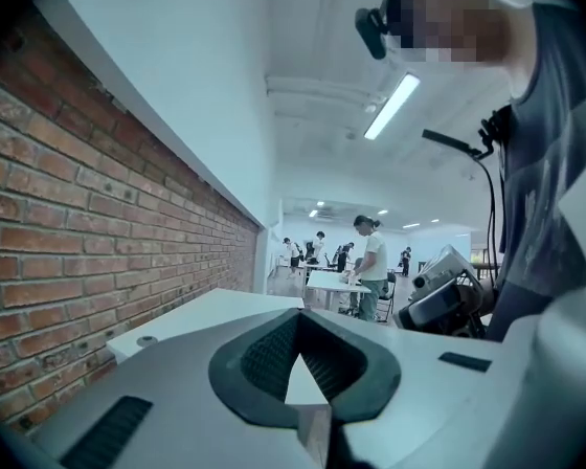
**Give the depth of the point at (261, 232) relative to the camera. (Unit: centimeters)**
280

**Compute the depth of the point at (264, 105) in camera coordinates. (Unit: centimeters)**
142

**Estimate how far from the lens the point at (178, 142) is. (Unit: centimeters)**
46

